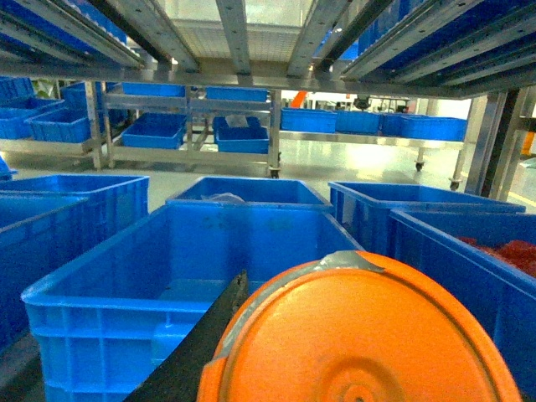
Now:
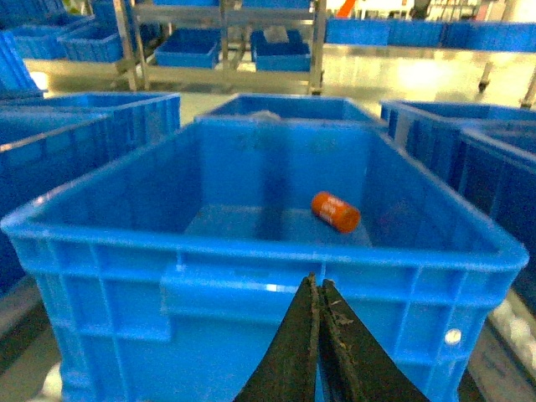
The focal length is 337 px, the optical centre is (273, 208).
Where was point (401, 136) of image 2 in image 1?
[348, 213]
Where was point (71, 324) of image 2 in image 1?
[67, 383]
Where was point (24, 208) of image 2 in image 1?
[39, 284]
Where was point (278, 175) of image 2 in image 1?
[240, 250]
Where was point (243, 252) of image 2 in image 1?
hidden
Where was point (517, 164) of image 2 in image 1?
[431, 238]
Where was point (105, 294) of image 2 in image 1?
[103, 352]
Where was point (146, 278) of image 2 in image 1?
[139, 336]
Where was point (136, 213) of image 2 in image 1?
[117, 288]
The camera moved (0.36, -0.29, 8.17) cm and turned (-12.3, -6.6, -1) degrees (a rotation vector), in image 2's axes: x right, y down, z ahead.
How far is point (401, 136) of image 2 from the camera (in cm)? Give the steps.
Same point in image 1: (348, 213)
Lens distortion: small
Corrected for the turn = (348, 213) rotated by (12.3, 6.6, 1) degrees = (393, 140)
Shift in x = 393 - 401 = -8 px, too small to triangulate
Depth by eye ≈ 81.9 cm
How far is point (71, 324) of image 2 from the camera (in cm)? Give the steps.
Same point in image 1: (67, 383)
Lens distortion: small
Corrected for the turn = (67, 383) rotated by (12.3, 6.6, 1) degrees = (128, 289)
Shift in x = 128 - 71 = 57 px
Pixels from centre = 128 - 273 = -145 px
Depth = (focal length * move right - pixels from centre * move ahead) / shift = (337 * 0.36 - (-145) * 8.17) / 57 = (121.32 - (-1184.65)) / 57 = 1305.97 / 57 = 22.9 cm
